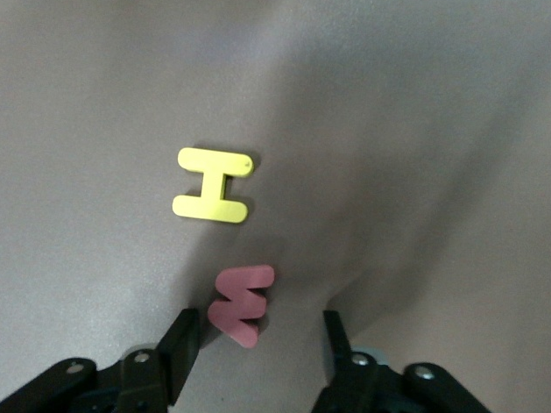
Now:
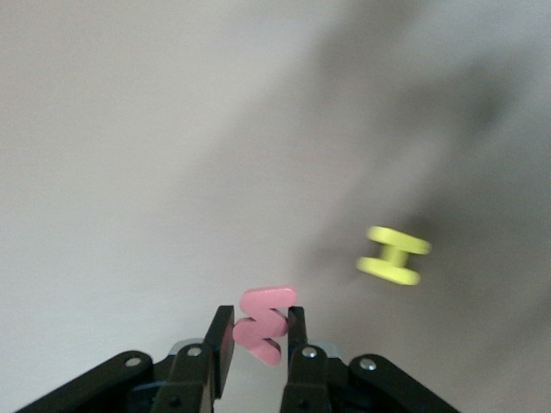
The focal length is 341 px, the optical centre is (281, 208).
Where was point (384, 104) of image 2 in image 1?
out of view
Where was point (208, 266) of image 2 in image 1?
out of view
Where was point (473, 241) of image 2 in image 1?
[318, 144]
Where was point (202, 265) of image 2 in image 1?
out of view
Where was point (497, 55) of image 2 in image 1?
out of view
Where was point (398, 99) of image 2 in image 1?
out of view
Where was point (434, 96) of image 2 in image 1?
out of view
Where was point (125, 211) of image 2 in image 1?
out of view
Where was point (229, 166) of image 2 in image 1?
out of view
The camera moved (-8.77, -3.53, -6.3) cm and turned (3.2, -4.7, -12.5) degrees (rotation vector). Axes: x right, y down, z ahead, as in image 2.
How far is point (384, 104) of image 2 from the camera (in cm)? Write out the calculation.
Match in image 1: out of view, so can't triangulate
Estimated depth ≈ 21.9 cm
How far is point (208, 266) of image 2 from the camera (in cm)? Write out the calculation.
Match in image 1: out of view, so can't triangulate
Estimated depth ≈ 22.6 cm
